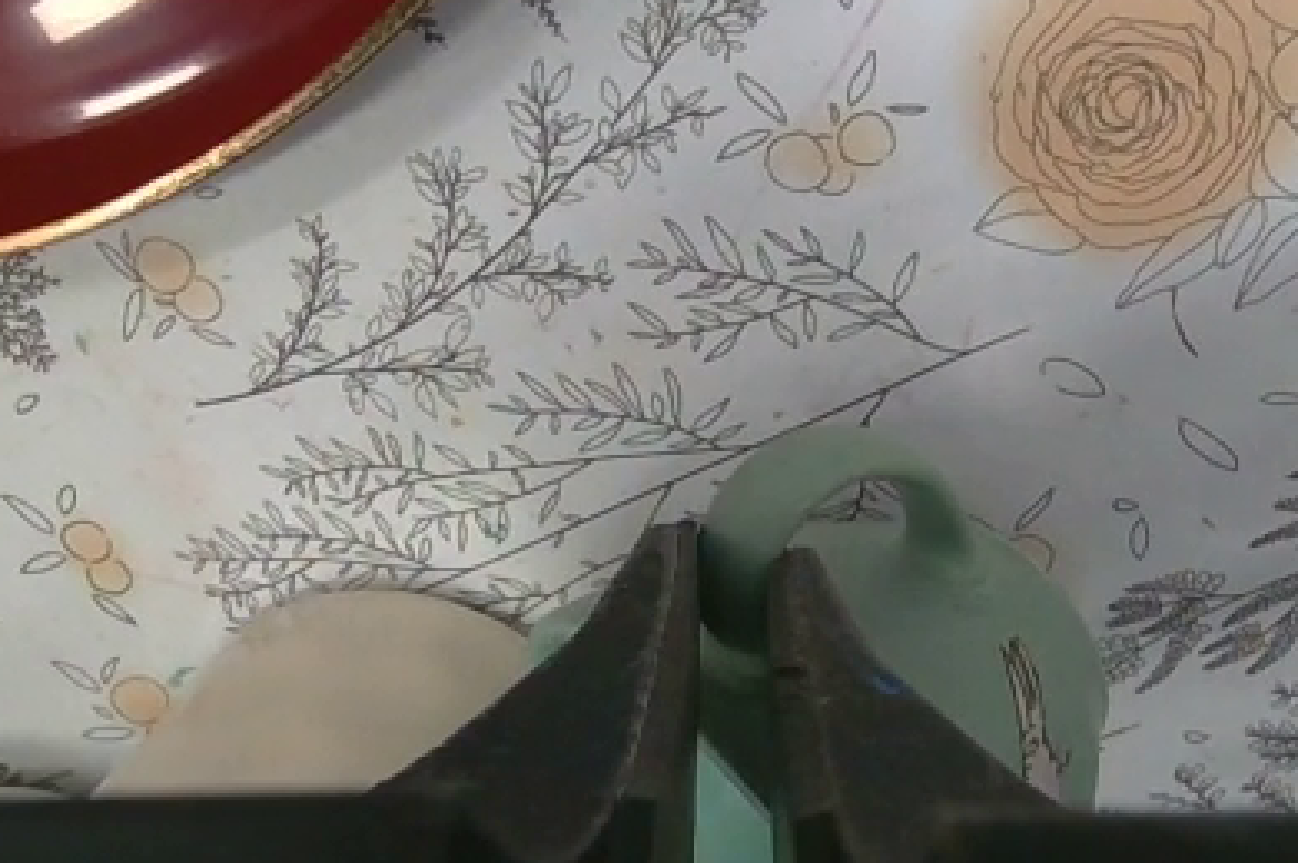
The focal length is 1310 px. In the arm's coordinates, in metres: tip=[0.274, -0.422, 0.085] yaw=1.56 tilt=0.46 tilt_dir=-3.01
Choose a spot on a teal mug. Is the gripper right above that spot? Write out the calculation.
Teal mug: at (947, 602)
Going straight down, the gripper lands at: (735, 570)
Gap right in the image: about 0.026 m
Gap up in the image: about -0.014 m
Image right, in the arm's axes = (cos(yaw), sin(yaw)) = (cos(1.56), sin(1.56)) = (0.011, 1.000)
Image up, in the arm's axes = (-sin(yaw), cos(yaw)) = (-1.000, 0.011)
Move = gap right * image right + gap up * image up = 0.026 * (0.011, 1.000) + (-0.014) * (-1.000, 0.011) = (0.014, 0.026) m
Target = tip + move = (0.274, -0.422) + (0.014, 0.026) = (0.288, -0.396) m
Distance to move = sqrt(0.014^2 + 0.026^2) = 0.030 m
Lined up (within 0.02 m)? 0.030 >= 0.02, so no
